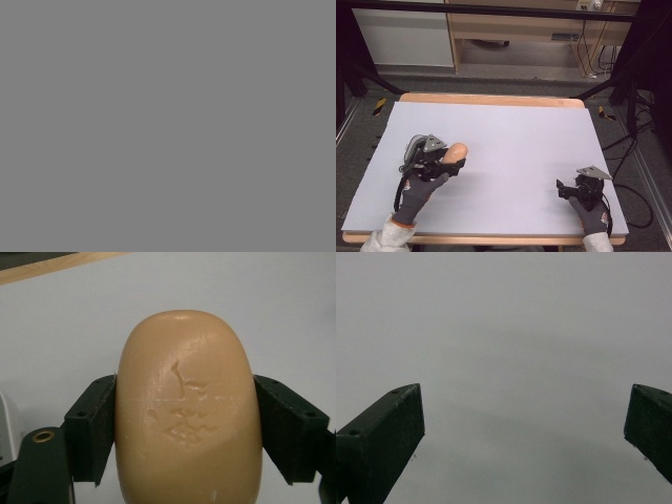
**I'd like to know which is nearer the camera: the point at (201, 268) or the point at (276, 493).**
The point at (276, 493).

**Report the depth value at the point at (49, 291).**
312 mm.

**How far apart are the point at (152, 434) and the point at (76, 359) in real space, point to point?**
201 mm.

**hey which is further back, the point at (152, 434) or the point at (43, 424)**
The point at (43, 424).

**Can you tell if the point at (76, 359) is more than 400 mm away from the camera? Write 1 for yes and 0 for no.**
0

**Camera-to-point at (291, 463) range?**
73 mm.

